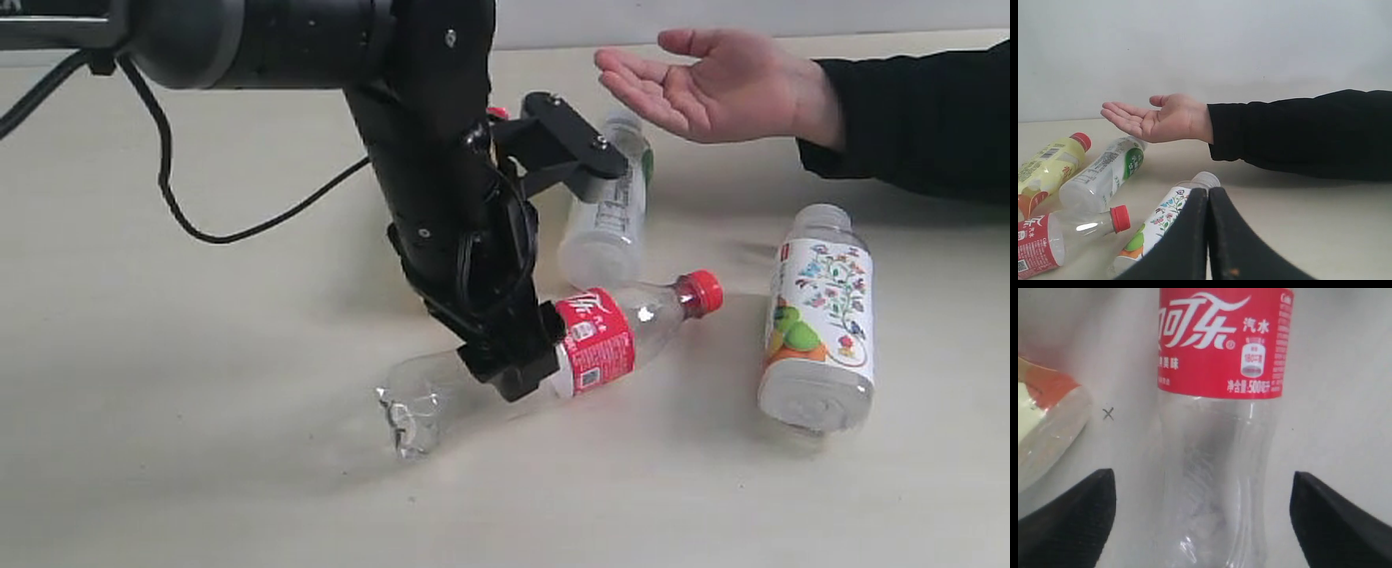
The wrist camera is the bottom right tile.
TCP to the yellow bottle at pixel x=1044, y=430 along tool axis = 2.0 cm.
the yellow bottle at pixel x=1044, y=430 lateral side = Left.
